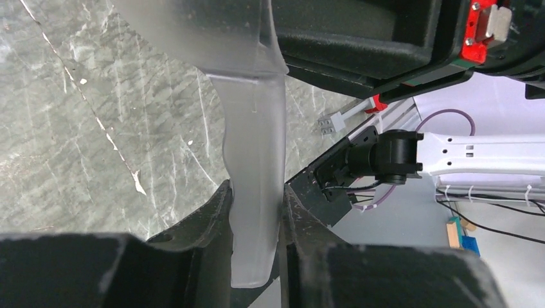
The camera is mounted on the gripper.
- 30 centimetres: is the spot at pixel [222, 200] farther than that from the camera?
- no
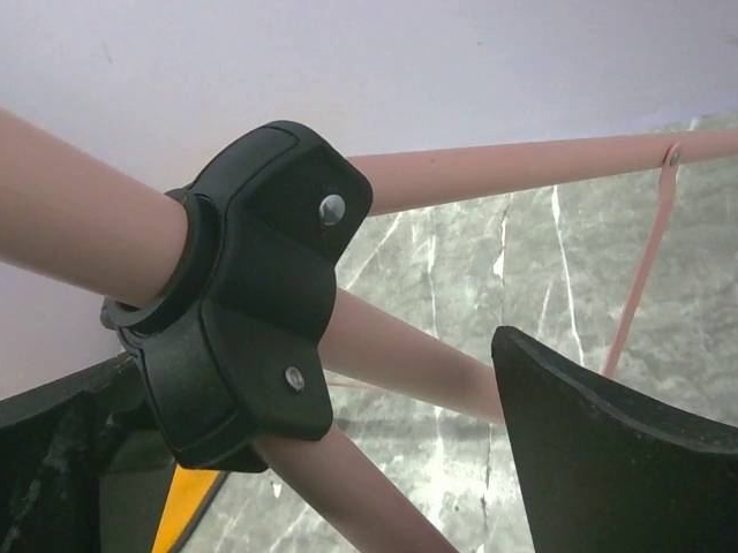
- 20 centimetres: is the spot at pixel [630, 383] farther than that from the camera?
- yes
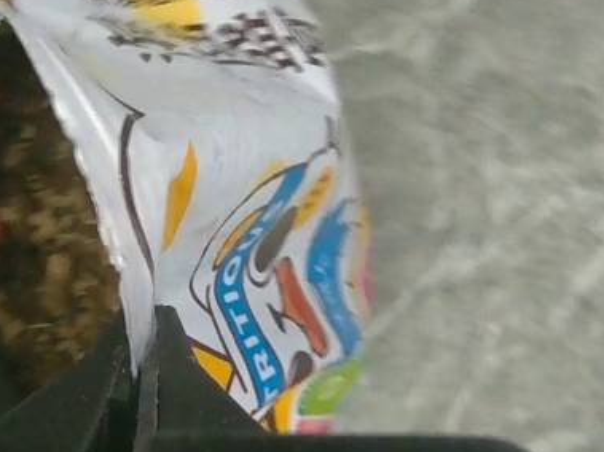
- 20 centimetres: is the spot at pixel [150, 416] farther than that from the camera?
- no
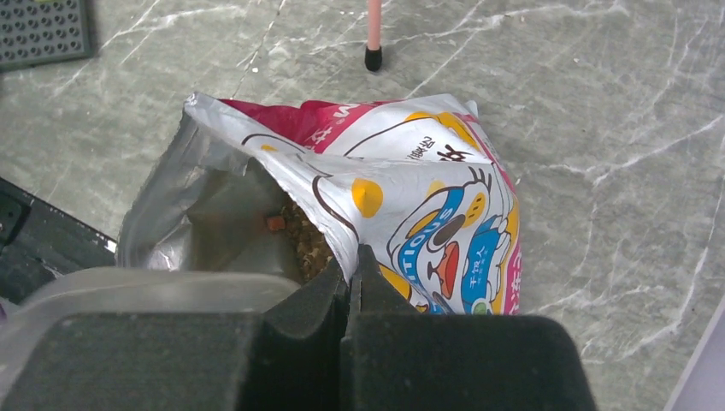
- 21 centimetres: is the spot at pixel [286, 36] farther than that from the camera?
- yes
